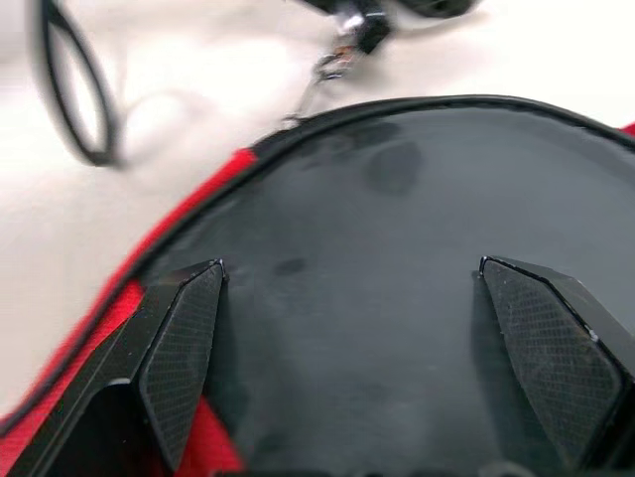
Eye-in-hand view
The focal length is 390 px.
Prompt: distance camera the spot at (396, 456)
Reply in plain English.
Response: The camera is separated from the spot at (396, 456) by 84 mm.

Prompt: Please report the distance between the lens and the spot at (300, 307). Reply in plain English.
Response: The spot at (300, 307) sits 101 mm from the camera.

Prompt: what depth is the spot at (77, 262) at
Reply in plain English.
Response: The distance from the camera to the spot at (77, 262) is 114 mm.

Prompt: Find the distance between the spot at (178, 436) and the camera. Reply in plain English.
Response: The range from the camera to the spot at (178, 436) is 69 mm.

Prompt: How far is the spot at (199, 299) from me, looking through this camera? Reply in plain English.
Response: The spot at (199, 299) appears at a camera distance of 84 mm.

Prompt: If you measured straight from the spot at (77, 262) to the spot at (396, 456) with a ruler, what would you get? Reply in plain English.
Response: Straight-line distance, the spot at (77, 262) to the spot at (396, 456): 101 mm.

